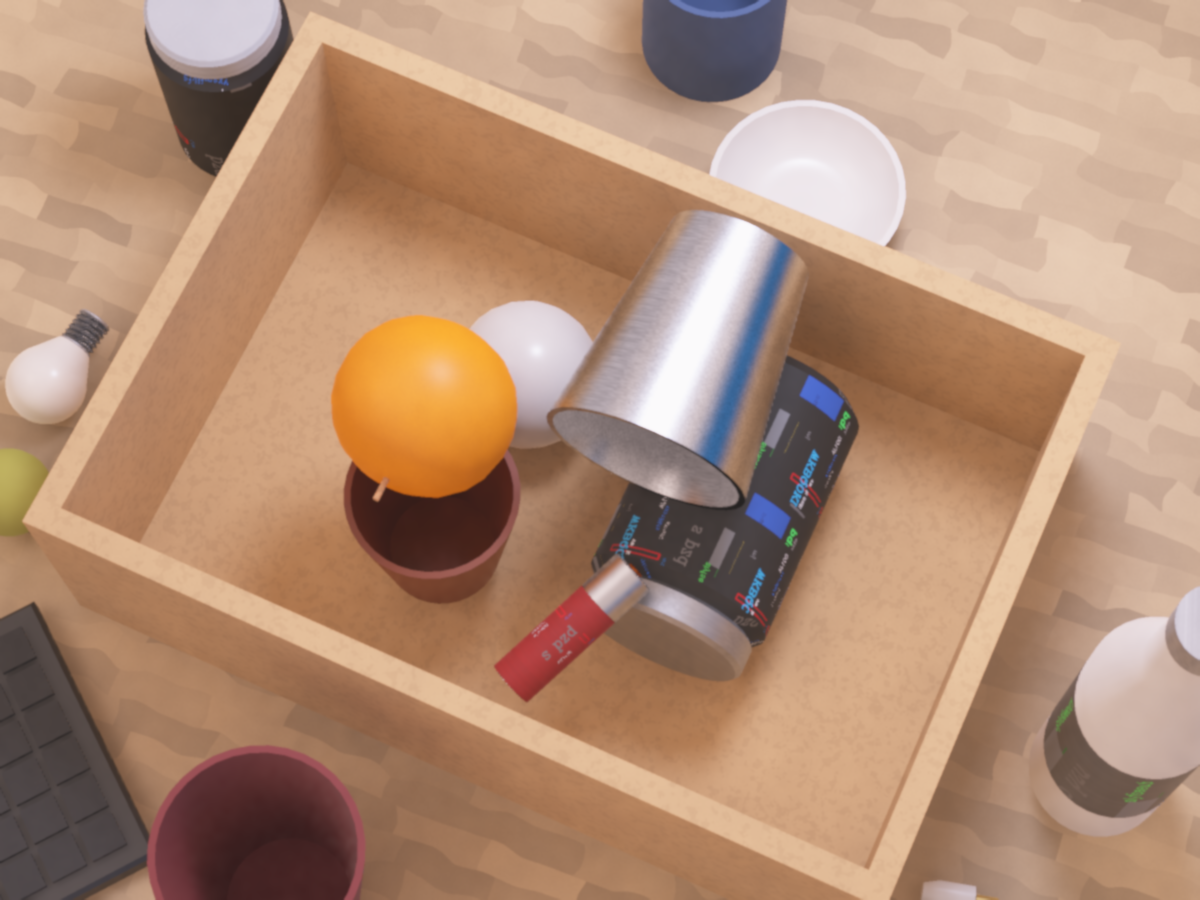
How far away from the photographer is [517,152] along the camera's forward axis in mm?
1109

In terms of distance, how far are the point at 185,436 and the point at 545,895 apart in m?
0.27

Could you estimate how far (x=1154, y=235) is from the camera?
47.01 inches

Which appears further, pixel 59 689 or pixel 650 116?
pixel 650 116

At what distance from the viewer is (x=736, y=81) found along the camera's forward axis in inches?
47.34

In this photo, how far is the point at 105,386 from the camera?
1.04m

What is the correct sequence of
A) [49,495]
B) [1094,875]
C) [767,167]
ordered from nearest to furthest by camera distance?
[49,495] → [1094,875] → [767,167]

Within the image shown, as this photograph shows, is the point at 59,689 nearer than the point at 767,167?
Yes

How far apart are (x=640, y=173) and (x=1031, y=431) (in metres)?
0.22

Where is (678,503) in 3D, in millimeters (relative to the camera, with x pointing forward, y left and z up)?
(1060, -33, -23)

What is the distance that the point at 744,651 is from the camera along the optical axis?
1066mm

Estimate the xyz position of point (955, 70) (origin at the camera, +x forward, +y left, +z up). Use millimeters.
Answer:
(1225, -174, 186)

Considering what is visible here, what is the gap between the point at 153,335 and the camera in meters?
1.05

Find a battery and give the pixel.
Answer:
[572, 628]

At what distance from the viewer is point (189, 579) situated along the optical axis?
39.76 inches

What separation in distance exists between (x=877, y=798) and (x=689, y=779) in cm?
8.3

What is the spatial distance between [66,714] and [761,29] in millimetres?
445

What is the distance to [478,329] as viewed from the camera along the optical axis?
43.86 inches

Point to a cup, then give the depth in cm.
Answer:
(688,363), 99.2 cm
